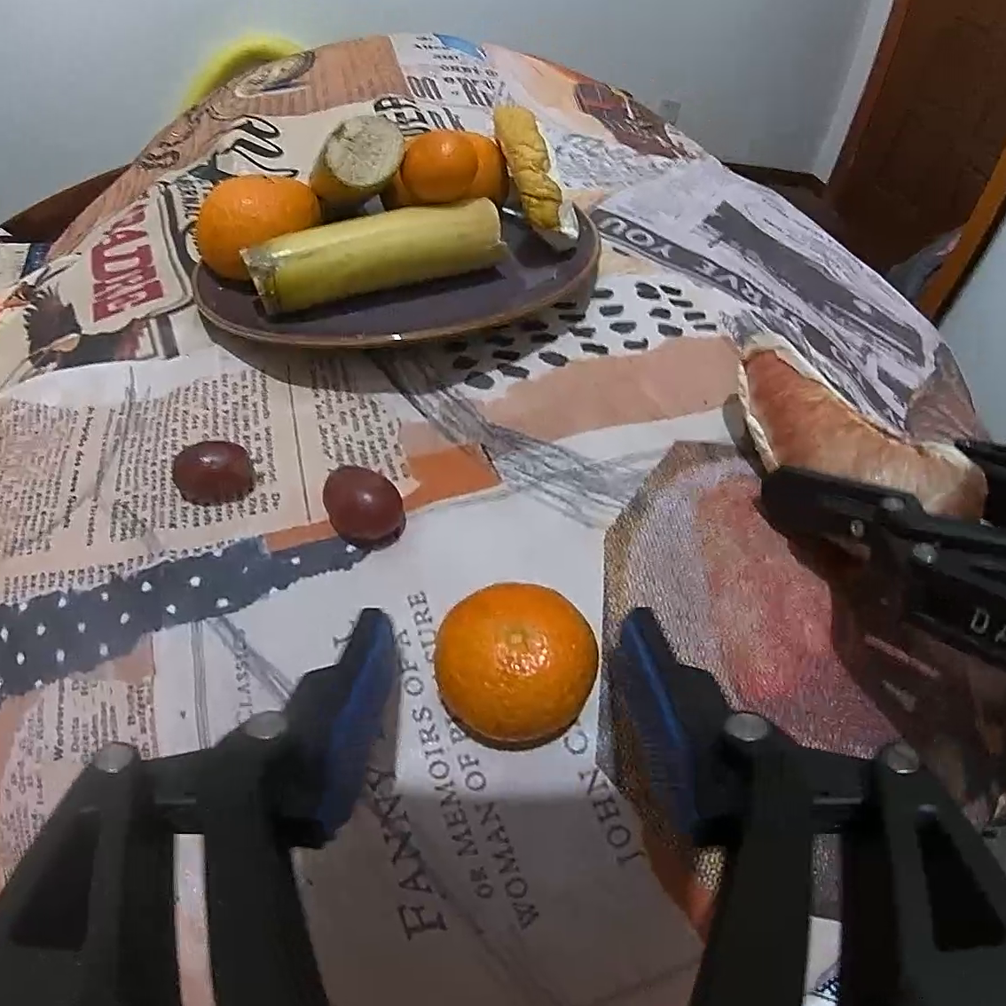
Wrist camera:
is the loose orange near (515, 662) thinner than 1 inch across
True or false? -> False.
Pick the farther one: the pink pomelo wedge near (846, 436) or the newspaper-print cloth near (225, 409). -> The newspaper-print cloth.
